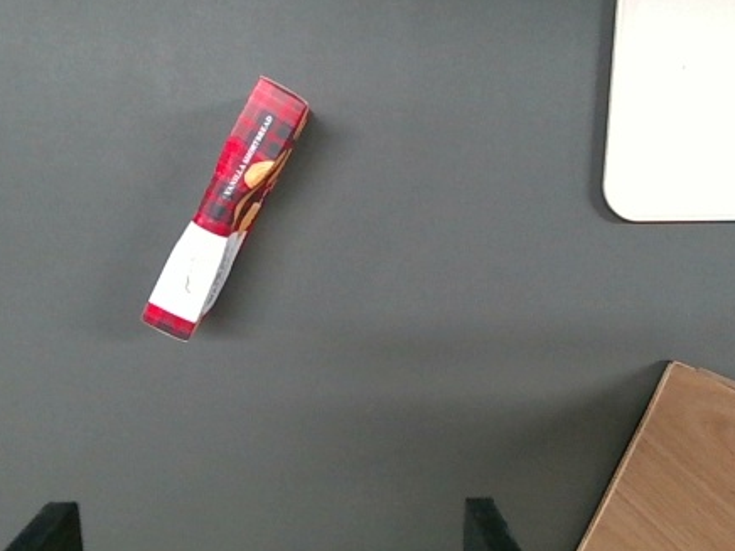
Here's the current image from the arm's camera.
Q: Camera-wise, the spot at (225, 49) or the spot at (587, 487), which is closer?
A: the spot at (225, 49)
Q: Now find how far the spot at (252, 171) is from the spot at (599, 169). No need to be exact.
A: 32 cm
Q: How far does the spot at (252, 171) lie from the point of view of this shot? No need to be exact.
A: 49 cm
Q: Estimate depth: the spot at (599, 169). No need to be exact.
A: 61 cm
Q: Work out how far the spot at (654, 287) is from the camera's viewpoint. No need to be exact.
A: 64 cm
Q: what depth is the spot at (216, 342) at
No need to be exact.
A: 61 cm
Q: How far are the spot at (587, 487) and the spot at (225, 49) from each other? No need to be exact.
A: 54 cm
